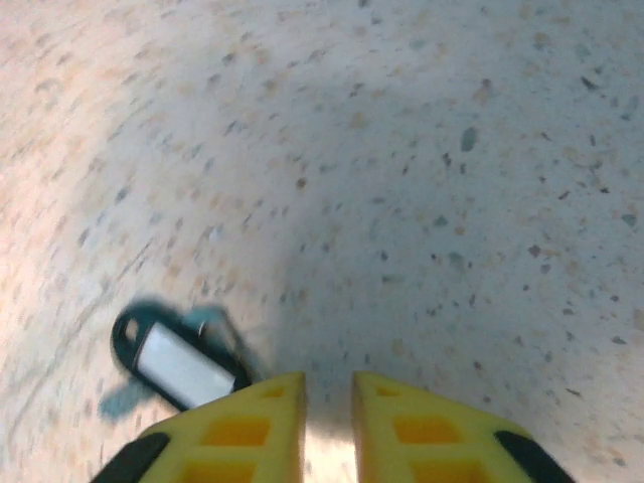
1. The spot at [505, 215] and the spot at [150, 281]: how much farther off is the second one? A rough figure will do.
Around 1 inch
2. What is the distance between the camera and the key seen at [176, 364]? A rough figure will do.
Around 4 inches
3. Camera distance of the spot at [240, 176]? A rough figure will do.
Around 4 inches
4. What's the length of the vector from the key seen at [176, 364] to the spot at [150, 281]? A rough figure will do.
Around 1 inch
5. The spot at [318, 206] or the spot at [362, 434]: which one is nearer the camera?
The spot at [362, 434]
